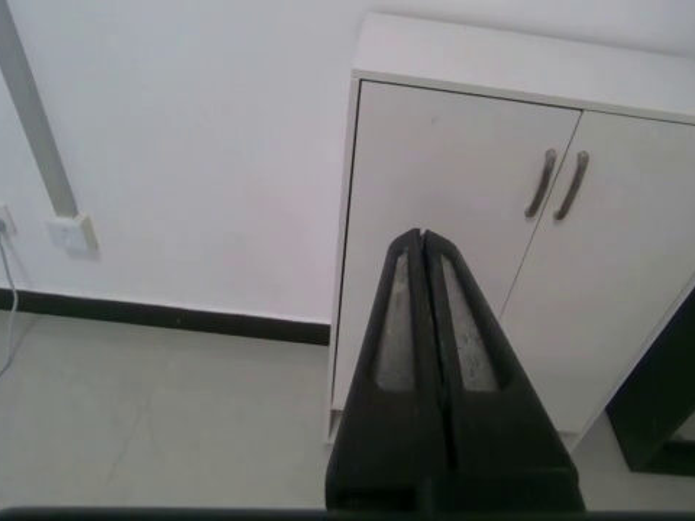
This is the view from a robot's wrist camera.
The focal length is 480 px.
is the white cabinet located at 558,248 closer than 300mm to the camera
no
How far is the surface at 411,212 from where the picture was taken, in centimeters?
54cm
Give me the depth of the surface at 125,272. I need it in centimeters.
100cm
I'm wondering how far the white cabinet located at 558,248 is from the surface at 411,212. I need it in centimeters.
19cm
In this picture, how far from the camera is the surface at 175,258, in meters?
0.96m
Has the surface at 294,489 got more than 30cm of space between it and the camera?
yes
